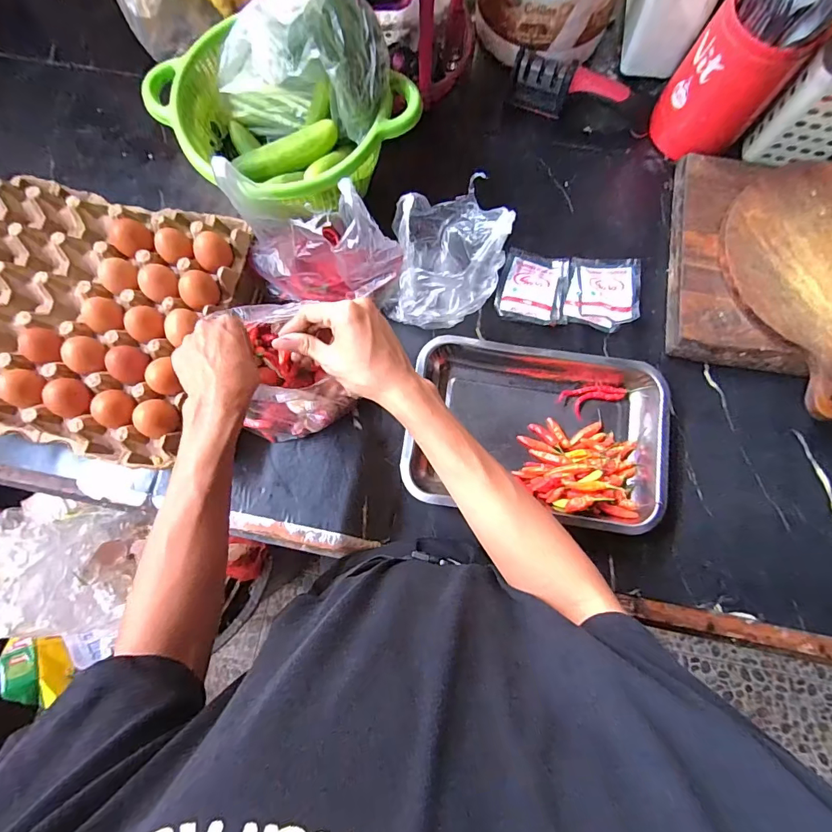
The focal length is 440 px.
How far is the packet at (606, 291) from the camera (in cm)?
58.3
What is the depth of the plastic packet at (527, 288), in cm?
58.8
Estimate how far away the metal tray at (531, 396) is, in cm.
53.5
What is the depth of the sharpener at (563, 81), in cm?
62.9
